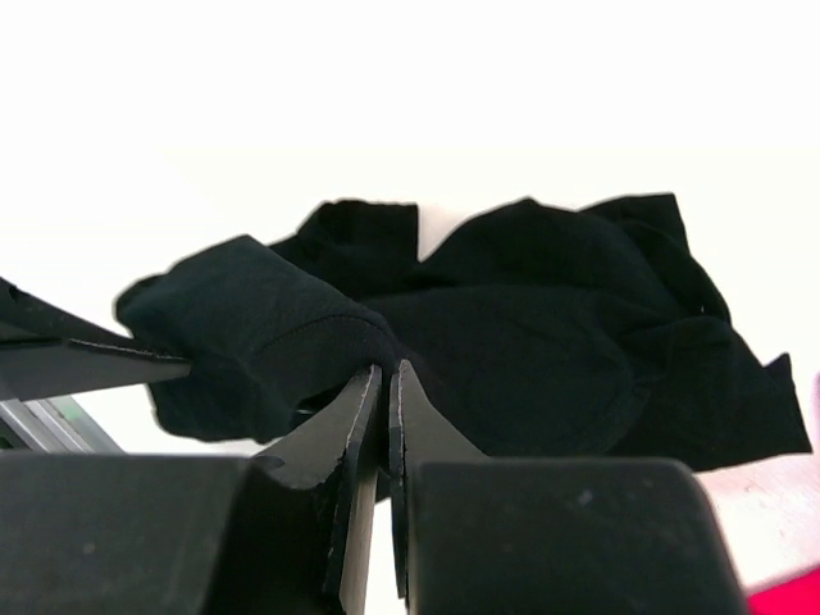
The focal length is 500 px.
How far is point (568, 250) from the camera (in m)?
0.29
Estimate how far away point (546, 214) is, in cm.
29.5
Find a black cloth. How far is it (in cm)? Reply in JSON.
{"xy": [561, 332], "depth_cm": 29.0}
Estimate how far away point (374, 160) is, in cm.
37.2
